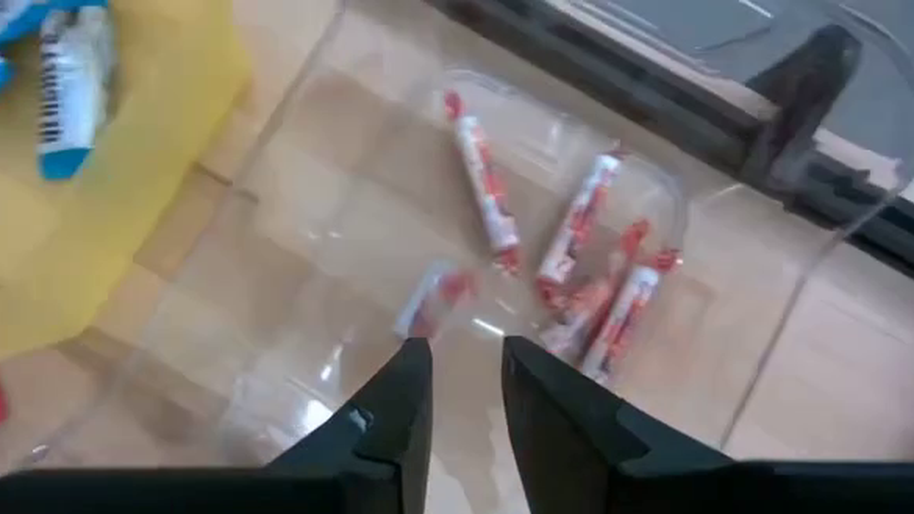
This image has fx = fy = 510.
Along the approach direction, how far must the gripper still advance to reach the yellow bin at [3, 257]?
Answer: roughly 13.5 centimetres
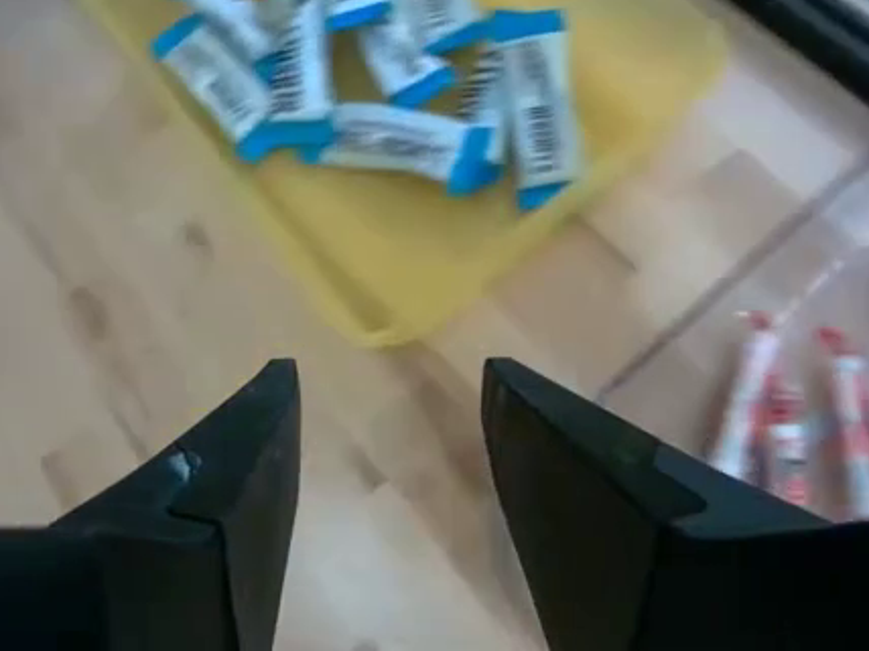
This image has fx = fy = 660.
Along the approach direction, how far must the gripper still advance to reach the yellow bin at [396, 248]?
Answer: roughly 20.6 centimetres
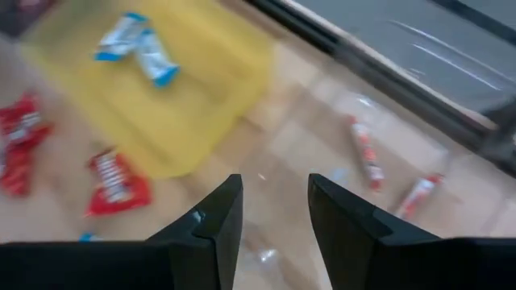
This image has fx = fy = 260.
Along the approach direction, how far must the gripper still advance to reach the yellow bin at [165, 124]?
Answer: roughly 22.0 centimetres
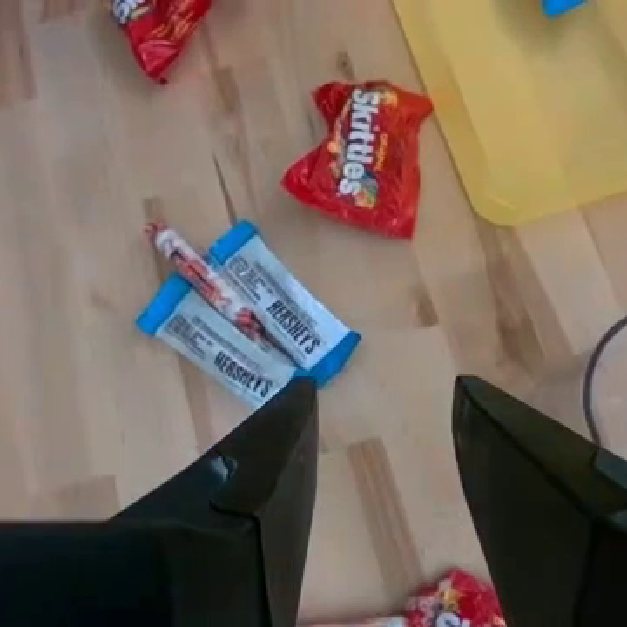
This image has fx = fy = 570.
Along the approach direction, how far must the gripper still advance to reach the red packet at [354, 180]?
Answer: roughly 19.5 centimetres
